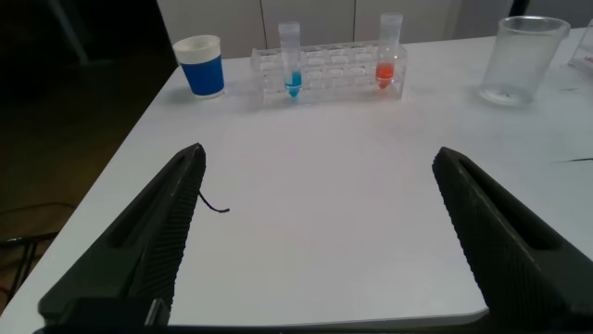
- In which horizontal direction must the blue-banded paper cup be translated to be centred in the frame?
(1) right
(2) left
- 1
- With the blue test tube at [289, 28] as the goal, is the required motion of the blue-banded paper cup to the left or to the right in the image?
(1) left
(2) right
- 2
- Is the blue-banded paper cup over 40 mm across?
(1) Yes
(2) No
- 1
